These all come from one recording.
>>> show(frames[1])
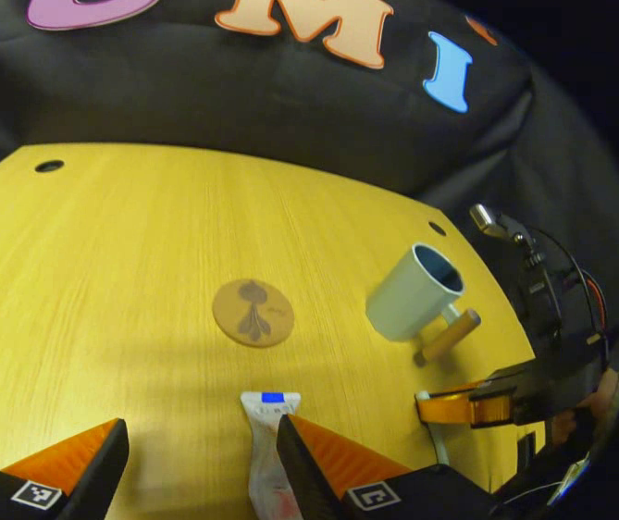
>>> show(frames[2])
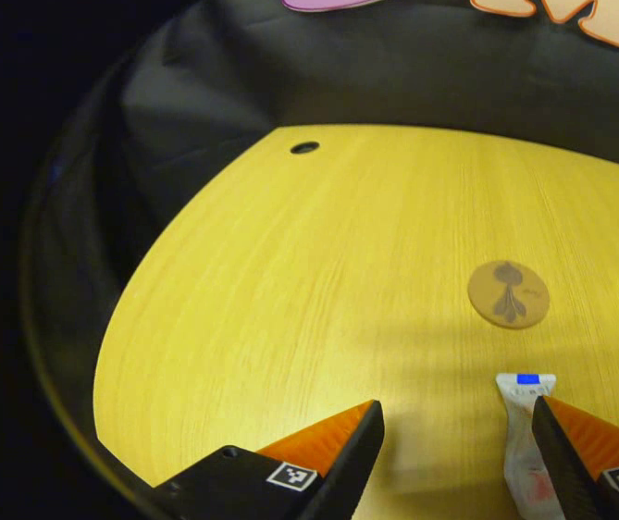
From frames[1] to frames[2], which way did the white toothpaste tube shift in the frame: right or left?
right
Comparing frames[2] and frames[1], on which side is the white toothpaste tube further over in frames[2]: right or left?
right
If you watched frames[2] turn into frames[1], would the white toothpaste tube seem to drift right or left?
left
